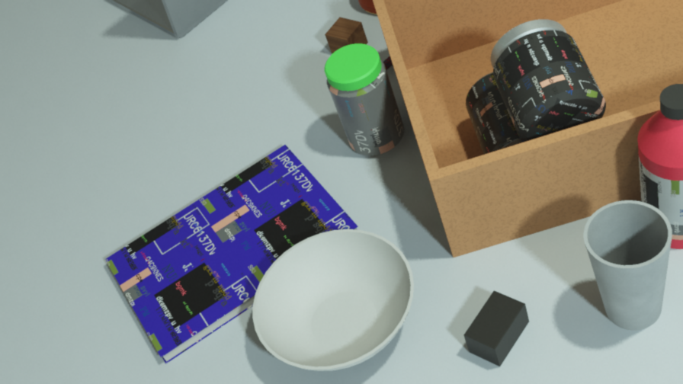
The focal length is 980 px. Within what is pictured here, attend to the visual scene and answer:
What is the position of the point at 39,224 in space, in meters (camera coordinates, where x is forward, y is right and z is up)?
(1.175, -0.363, -0.039)

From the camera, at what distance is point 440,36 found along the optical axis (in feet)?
3.754

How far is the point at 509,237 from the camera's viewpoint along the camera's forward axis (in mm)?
970

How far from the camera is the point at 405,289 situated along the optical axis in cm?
93.4

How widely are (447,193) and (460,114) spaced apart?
21.5 cm

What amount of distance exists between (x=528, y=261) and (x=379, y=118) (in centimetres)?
22.8

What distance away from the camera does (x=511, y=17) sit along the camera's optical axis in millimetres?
1141

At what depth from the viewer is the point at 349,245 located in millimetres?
984

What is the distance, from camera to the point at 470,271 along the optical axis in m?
0.963

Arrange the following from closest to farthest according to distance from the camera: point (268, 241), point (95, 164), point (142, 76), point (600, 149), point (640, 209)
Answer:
point (640, 209) → point (600, 149) → point (268, 241) → point (95, 164) → point (142, 76)

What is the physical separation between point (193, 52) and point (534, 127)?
57.1 cm

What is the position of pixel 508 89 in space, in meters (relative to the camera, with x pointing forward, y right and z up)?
(0.920, 0.157, 0.097)

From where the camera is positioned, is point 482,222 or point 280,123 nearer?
point 482,222

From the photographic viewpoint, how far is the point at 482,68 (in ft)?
3.736

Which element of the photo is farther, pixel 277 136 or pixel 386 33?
pixel 277 136

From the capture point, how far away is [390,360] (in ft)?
3.026

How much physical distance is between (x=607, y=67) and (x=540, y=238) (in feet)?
0.794
